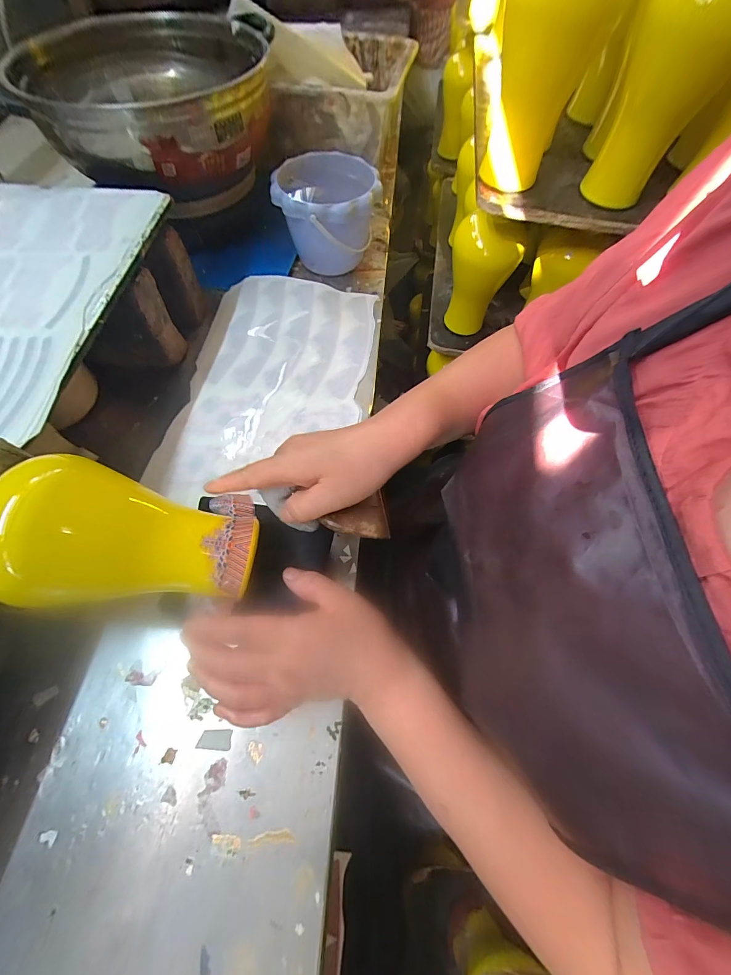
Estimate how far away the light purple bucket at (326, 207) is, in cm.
56.4
